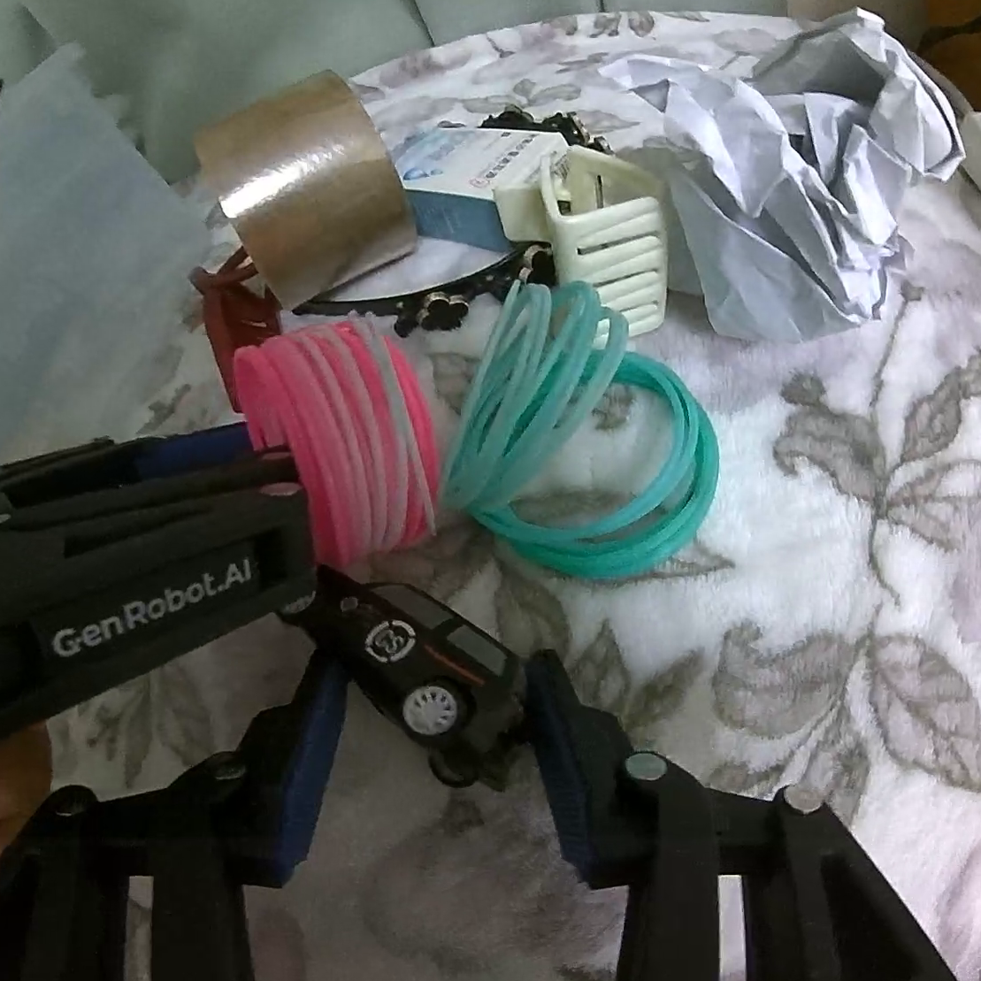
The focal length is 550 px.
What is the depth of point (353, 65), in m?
0.275
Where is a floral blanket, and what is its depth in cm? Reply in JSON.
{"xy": [862, 517], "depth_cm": 9.7}
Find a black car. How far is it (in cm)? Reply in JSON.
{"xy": [433, 671], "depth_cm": 10.1}
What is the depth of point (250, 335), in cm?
19.5
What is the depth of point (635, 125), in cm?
17.5
